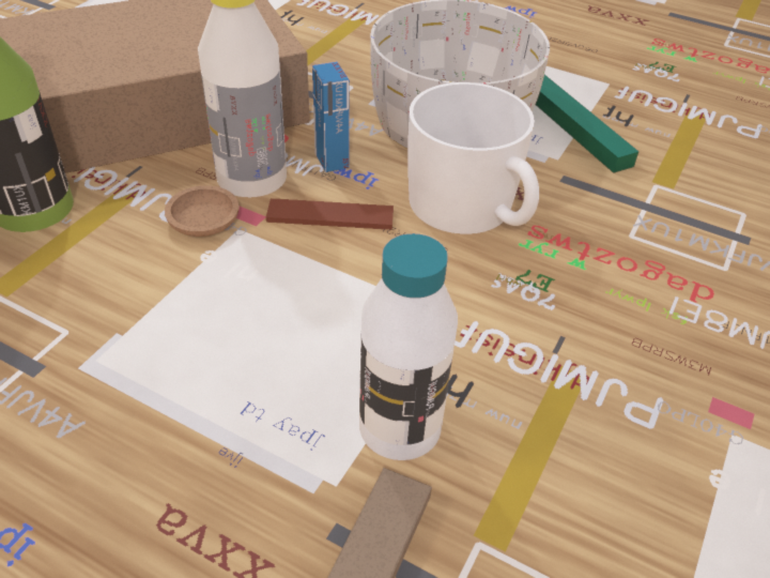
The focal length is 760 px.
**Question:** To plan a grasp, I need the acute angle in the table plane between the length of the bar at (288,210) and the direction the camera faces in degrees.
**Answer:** 89°

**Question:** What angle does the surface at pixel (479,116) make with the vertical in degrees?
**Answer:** 2°

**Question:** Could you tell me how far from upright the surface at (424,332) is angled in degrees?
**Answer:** 22°

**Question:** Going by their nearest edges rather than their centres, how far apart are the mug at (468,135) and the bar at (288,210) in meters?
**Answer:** 0.014 m

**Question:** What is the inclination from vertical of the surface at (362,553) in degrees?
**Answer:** 90°

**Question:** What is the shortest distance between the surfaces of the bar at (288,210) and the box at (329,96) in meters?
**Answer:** 0.042 m

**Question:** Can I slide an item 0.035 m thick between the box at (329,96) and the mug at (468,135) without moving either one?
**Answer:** yes

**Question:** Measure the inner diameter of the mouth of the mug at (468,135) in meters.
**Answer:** 0.083 m

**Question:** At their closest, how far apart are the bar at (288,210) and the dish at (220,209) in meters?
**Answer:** 0.020 m

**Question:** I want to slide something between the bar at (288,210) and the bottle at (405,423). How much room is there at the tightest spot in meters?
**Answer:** 0.150 m

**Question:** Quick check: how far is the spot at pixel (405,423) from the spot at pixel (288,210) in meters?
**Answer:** 0.228 m

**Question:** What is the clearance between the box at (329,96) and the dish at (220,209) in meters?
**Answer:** 0.080 m

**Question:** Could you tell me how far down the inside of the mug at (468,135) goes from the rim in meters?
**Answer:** 0.069 m

